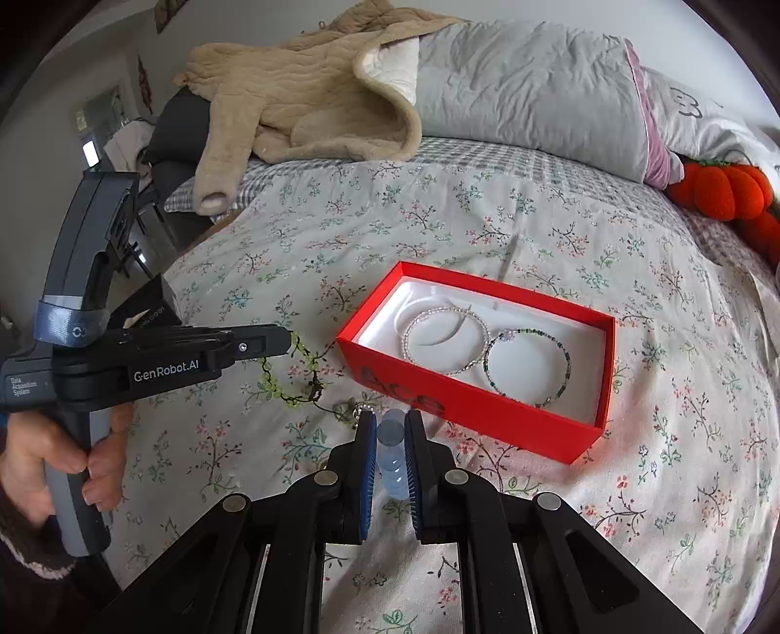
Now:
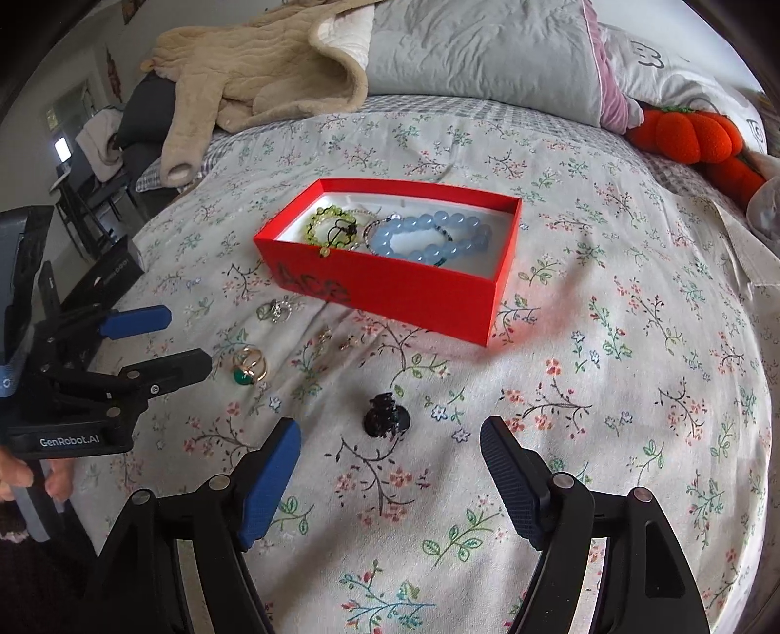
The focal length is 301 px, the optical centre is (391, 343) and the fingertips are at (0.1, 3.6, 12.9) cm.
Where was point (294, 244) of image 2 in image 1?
[387, 356]
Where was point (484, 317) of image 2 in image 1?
[580, 449]
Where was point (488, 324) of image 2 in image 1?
[581, 452]
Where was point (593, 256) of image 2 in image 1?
[656, 358]
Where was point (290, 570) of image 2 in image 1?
out of view
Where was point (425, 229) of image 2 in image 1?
[523, 346]
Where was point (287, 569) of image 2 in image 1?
out of view
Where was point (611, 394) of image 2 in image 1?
[661, 498]
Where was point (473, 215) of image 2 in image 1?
[567, 331]
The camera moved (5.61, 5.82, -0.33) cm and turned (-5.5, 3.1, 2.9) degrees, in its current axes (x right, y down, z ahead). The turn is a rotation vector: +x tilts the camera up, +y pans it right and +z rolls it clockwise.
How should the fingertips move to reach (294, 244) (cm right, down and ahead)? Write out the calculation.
Same point in image 1: (387, 356)
Lens distortion: too large to triangulate
Depth ≈ 18.4 cm
Right of the camera ≈ -6.4 cm
Down from the camera ≈ -6.5 cm
Offset = (right, down, depth) − fingertips = (-6.4, -6.5, 18.4) − (0.1, 3.6, 12.9) = (-6.5, -10.1, 5.5) cm
Between the fingers? no
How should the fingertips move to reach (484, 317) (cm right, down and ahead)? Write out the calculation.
Same point in image 1: (580, 449)
Lens distortion: too large to triangulate
Depth ≈ 16.1 cm
Right of the camera ≈ 5.2 cm
Down from the camera ≈ -1.4 cm
Offset = (right, down, depth) − fingertips = (5.2, -1.4, 16.1) − (0.1, 3.6, 12.9) = (5.1, -5.0, 3.2) cm
Between the fingers? no
